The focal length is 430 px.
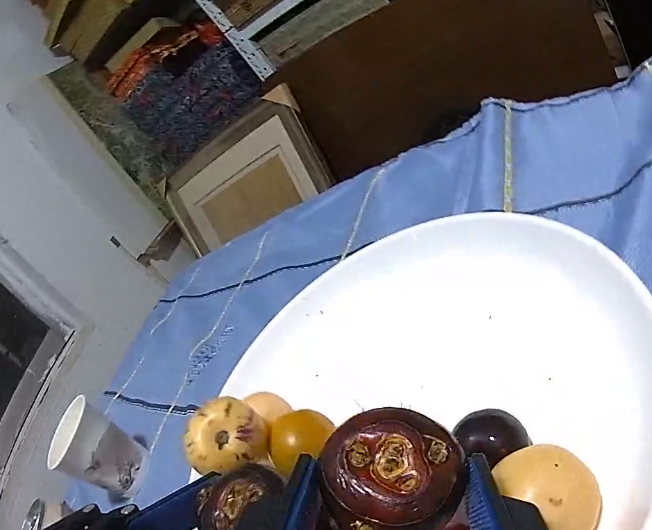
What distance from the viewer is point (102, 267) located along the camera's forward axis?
136.4 cm

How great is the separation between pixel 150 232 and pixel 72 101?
631 millimetres

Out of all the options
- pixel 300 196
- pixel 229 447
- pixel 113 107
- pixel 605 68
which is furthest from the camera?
pixel 113 107

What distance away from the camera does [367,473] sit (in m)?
0.100

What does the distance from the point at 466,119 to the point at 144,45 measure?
3.857 ft

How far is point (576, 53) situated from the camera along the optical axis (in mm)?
823

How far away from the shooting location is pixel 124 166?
1.489 m

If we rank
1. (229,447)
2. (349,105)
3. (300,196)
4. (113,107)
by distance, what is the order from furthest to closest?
1. (113,107)
2. (300,196)
3. (349,105)
4. (229,447)

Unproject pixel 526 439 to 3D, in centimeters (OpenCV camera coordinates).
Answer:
(7.3, 6.2, 13.4)

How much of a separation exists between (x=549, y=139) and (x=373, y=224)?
17.2 cm

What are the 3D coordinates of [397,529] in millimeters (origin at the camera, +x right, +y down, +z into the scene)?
(16, 65, 90)

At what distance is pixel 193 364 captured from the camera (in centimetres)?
41.0

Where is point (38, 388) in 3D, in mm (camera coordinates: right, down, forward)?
(-977, 338, 1149)

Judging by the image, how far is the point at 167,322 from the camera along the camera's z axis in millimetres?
551

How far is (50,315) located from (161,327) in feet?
3.275

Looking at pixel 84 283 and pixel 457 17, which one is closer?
pixel 457 17

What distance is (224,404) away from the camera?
0.193m

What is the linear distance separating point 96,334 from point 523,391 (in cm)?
143.5

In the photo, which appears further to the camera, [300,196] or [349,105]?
[300,196]

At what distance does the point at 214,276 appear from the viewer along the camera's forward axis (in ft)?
1.850

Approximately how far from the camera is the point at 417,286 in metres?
0.256

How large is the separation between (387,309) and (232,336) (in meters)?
0.193

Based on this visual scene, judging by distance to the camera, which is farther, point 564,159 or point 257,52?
point 257,52
